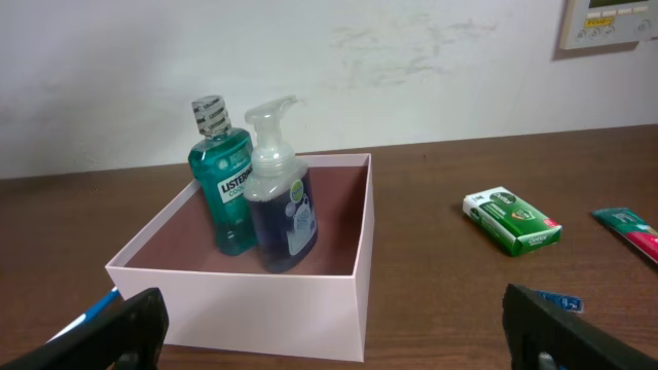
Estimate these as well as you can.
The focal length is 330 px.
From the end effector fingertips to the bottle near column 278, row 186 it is 23cm.
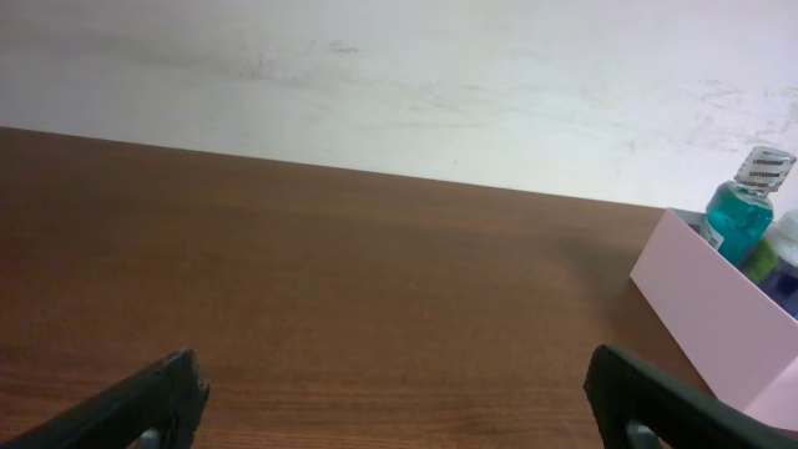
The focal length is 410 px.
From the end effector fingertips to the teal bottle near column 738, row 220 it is 42cm.
